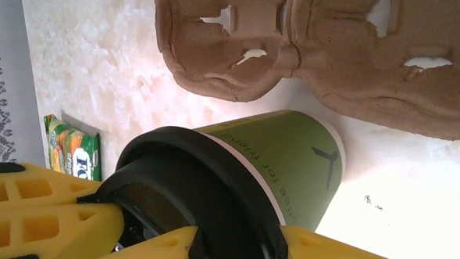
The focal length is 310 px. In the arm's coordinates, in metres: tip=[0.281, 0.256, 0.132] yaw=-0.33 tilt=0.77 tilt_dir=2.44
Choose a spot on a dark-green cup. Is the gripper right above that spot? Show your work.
Dark-green cup: pixel (289, 152)
Spot straight below the gripper: (240, 240)
Gap right in the picture ≈ -0.013 m (as if seen from straight overhead; perspective puts the point's pixel right of the landing spot)
Gap up in the picture ≈ 0.014 m
Picture right, in the arm's axes = (cos(yaw), sin(yaw)) = (cos(-0.33), sin(-0.33)) = (0.946, -0.324)
Picture up, in the arm's axes = (-sin(yaw), cos(yaw)) = (0.324, 0.946)
Move = gap right * picture right + gap up * picture up = -0.013 * (0.946, -0.324) + 0.014 * (0.324, 0.946) = (-0.008, 0.017) m
Goal = tip + move = (0.281, 0.256) + (-0.008, 0.017) = (0.273, 0.273) m
Distance to move = sqrt((-0.008)^2 + 0.017^2) = 0.019 m
Lined up (within 0.02 m)? 0.019 < 0.02, so yes
